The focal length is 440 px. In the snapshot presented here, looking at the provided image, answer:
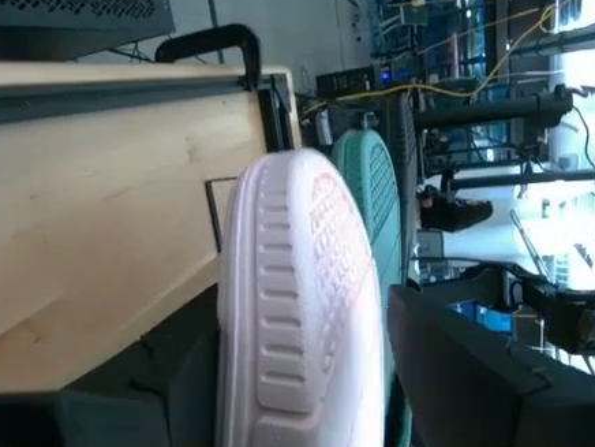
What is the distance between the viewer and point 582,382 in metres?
0.064

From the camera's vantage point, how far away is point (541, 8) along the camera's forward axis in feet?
14.021

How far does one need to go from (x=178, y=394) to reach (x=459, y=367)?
0.151ft

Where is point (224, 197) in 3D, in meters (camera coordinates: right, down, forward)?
(-0.083, -0.029, 0.497)

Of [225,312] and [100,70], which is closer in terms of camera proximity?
[225,312]

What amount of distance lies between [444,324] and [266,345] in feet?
0.109

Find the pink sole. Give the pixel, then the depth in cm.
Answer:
(298, 309), 8.5 cm

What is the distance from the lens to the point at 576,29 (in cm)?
379.4

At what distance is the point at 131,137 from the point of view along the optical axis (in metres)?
0.350

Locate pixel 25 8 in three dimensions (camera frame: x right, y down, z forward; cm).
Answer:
(-37.2, -29.3, 58.3)

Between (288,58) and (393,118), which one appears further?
(288,58)

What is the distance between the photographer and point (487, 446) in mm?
68

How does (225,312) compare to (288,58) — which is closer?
(225,312)

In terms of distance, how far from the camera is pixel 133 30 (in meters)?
0.786

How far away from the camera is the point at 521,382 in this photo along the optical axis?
6.3 cm

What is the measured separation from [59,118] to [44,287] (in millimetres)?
110

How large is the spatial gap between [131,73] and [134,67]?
1.1 cm

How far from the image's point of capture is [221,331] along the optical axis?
0.084 meters
